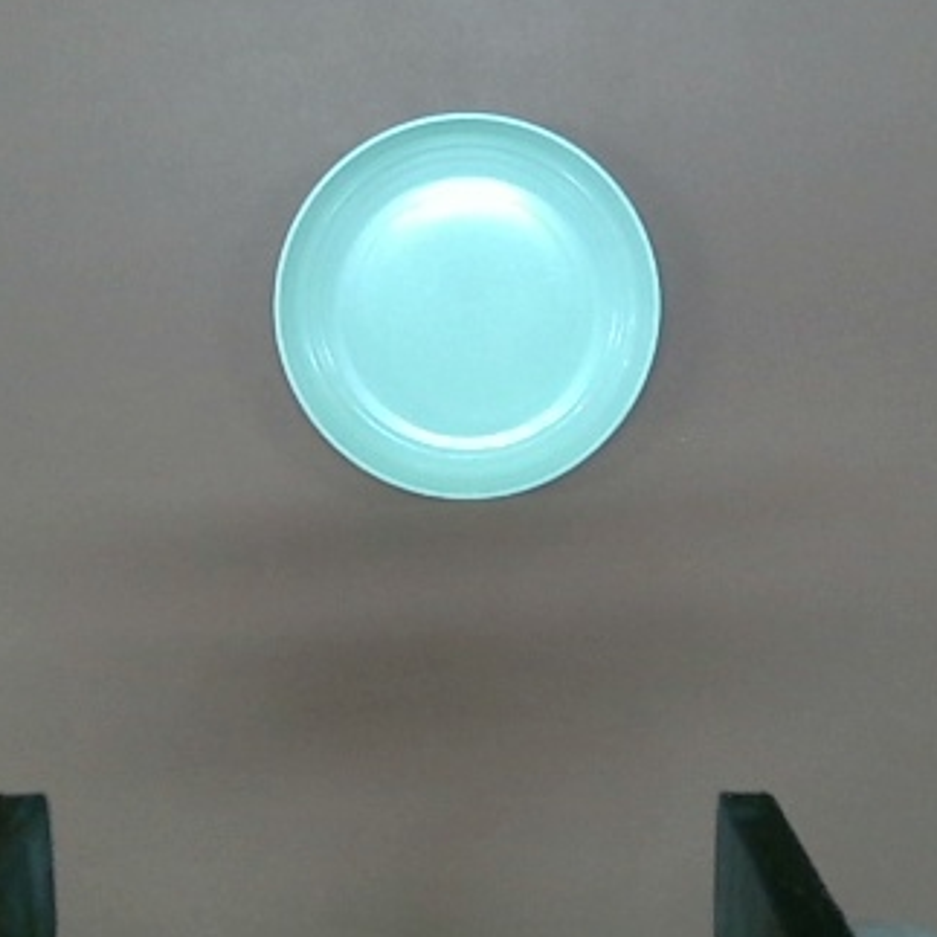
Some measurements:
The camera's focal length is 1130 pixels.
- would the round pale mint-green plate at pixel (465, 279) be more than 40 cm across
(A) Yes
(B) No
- B
